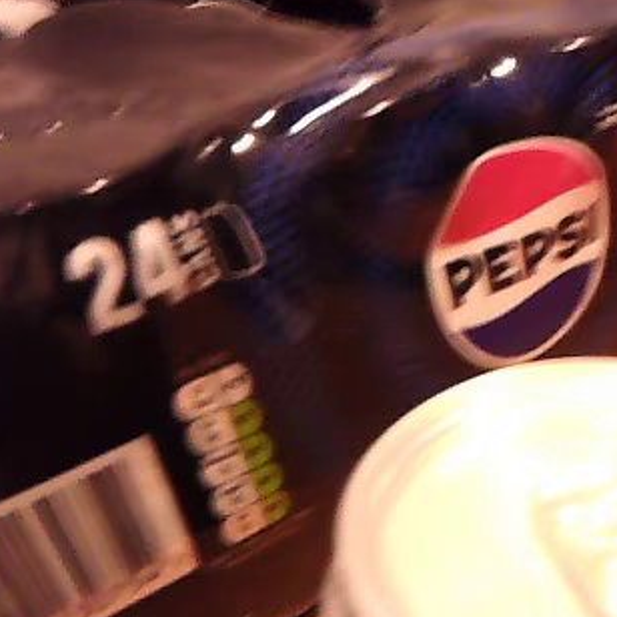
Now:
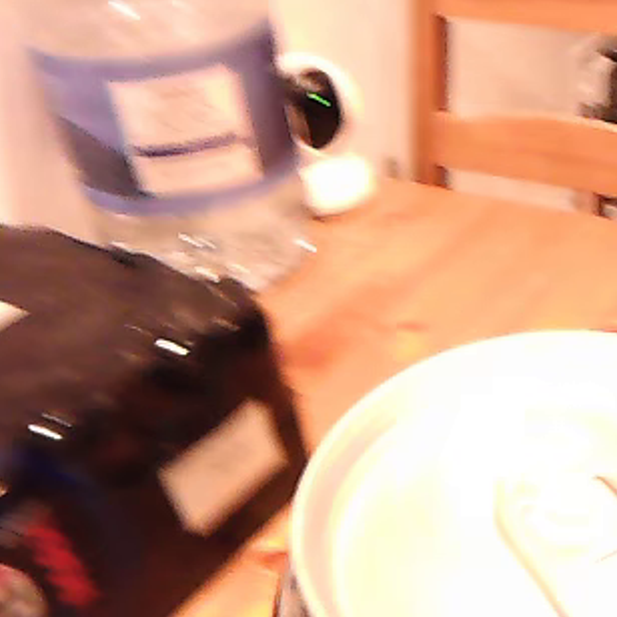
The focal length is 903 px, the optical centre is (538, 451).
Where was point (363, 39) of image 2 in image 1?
out of view
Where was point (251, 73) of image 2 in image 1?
out of view
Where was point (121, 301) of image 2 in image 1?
out of view
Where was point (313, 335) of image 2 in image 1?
out of view
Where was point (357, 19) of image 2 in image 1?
out of view
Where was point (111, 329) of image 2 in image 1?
out of view
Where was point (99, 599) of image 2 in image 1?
out of view
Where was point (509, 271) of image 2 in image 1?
out of view
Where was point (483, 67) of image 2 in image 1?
out of view
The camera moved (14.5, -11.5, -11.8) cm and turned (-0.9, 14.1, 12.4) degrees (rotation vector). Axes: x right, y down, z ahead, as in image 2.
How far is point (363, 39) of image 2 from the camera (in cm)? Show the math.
Same point in image 1: out of view, so can't triangulate
Depth ≈ 87.2 cm
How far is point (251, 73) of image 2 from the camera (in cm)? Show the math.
Same point in image 1: out of view, so can't triangulate
Depth ≈ 58.4 cm
